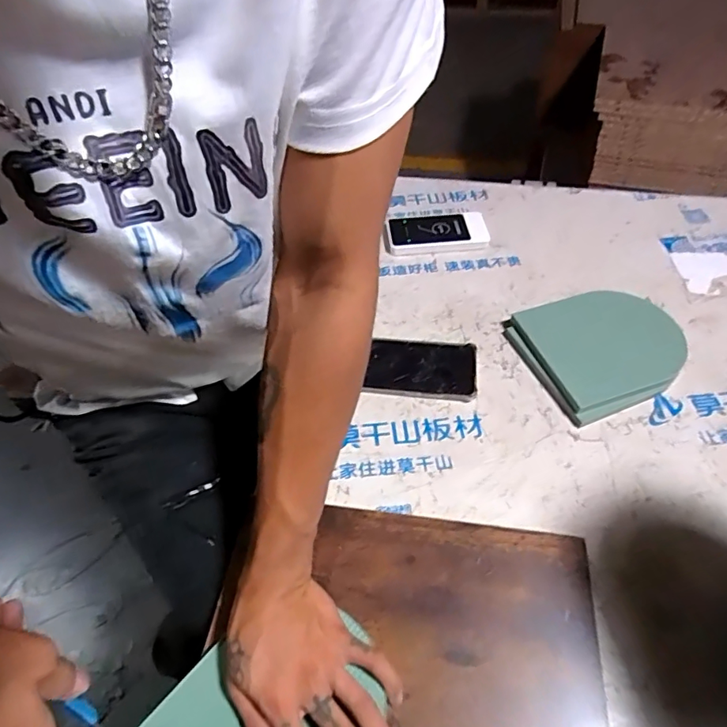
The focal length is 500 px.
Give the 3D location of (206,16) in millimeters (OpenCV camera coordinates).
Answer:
(-64, -141, 202)

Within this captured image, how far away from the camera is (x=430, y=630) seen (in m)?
0.418

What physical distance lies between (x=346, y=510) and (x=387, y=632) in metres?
0.114

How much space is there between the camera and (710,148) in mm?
1018

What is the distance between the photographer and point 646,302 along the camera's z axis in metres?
0.624

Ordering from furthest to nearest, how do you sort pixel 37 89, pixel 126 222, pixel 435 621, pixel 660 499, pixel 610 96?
pixel 610 96 > pixel 660 499 > pixel 435 621 > pixel 126 222 > pixel 37 89

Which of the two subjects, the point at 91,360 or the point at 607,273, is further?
the point at 607,273

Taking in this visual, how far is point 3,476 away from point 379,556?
1370 millimetres

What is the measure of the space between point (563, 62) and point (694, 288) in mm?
1204

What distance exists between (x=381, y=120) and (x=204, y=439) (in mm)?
352

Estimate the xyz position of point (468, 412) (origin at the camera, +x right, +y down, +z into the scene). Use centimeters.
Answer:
(11.8, 5.4, 55.7)

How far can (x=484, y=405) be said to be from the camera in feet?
1.834

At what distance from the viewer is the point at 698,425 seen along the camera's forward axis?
530 mm

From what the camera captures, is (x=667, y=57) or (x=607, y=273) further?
(x=667, y=57)

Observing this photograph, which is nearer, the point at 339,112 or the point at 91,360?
the point at 339,112

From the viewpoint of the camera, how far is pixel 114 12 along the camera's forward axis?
0.185m

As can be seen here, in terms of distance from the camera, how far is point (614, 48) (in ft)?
3.794

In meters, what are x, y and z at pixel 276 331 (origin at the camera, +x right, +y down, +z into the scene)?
(-0.063, -0.023, 0.362)

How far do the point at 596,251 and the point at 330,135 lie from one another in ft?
1.846

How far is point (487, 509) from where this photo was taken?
48.5 cm

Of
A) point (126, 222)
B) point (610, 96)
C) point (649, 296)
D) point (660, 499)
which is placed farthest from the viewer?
point (610, 96)

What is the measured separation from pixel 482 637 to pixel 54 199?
0.426 meters

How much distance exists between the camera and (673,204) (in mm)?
756
